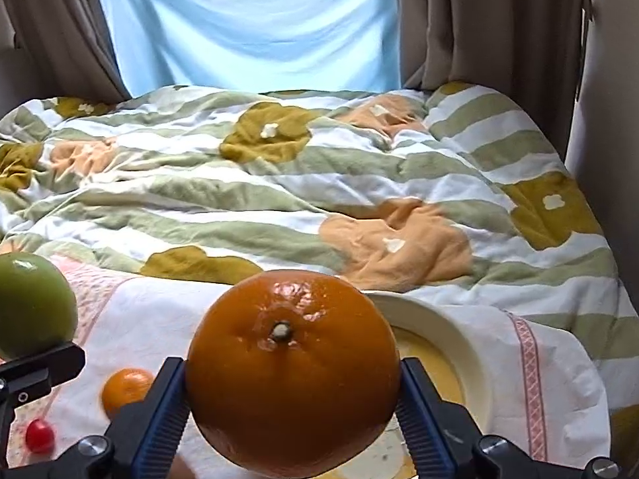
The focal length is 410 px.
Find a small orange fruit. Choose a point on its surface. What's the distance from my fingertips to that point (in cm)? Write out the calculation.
Where the fingertips would meet: pixel (293, 374), depth ≈ 12.9 cm
Small orange fruit: pixel (291, 360), depth ≈ 9.1 cm
Ahead = object depth - fingertip depth = 9.1 - 12.9 = -3.8 cm
Right of the fingertips ≈ -0.1 cm
Down from the fingertips ≈ -1.4 cm
Total distance = sqrt(ahead^2 + right^2 + down^2) = sqrt((-3.8)^2 + (-0.1)^2 + (-1.4)^2) = 4.1 cm
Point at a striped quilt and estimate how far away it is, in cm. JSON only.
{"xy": [438, 196], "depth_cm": 75.3}
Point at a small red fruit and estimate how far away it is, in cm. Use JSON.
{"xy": [38, 433], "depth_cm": 29.7}
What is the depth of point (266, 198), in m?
0.836
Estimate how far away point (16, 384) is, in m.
0.127
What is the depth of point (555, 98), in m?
1.027
